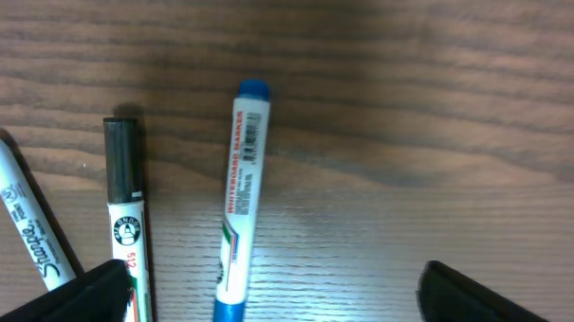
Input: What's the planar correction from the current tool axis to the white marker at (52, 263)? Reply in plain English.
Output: The alignment correction needed for the white marker at (52, 263) in the gripper's frame is 10.1 centimeters to the left and 3.0 centimeters down.
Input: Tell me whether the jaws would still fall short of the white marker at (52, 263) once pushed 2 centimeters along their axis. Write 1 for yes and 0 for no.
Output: 1
